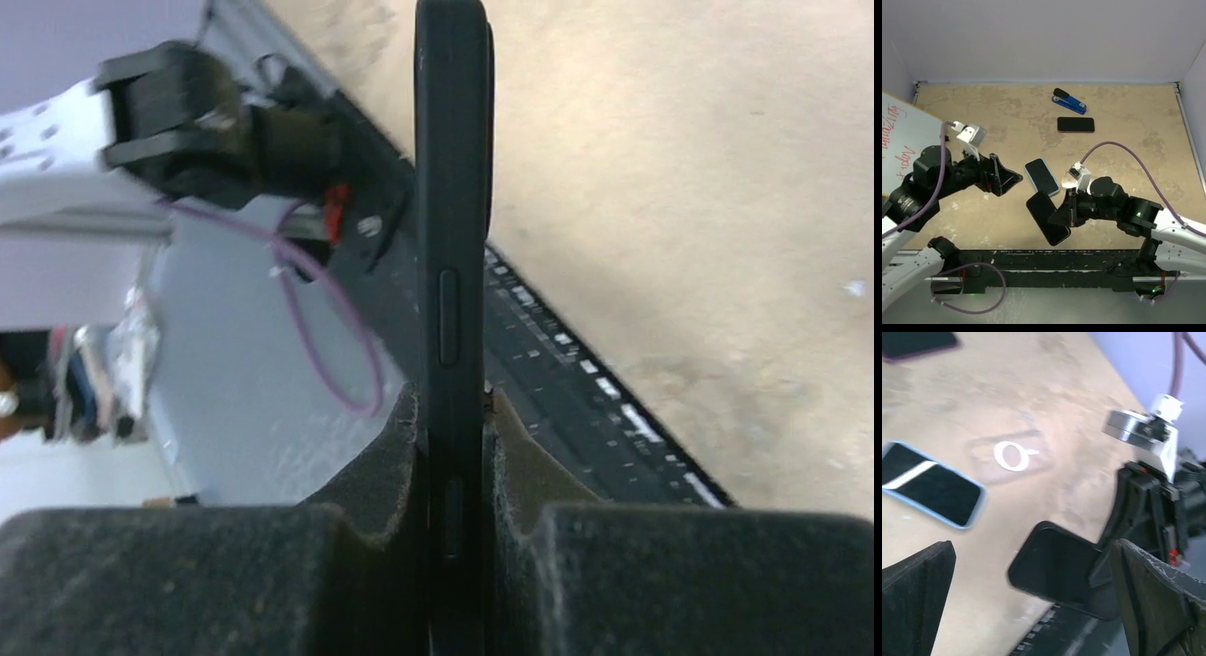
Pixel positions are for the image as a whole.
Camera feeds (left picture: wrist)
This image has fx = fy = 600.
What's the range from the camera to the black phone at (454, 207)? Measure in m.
0.100m

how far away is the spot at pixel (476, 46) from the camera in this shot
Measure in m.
0.092m

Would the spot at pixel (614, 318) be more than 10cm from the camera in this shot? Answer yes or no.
yes

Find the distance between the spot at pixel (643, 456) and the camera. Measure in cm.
27.6cm

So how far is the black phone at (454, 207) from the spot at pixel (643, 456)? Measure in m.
0.216m

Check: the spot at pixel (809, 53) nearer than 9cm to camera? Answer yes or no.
no

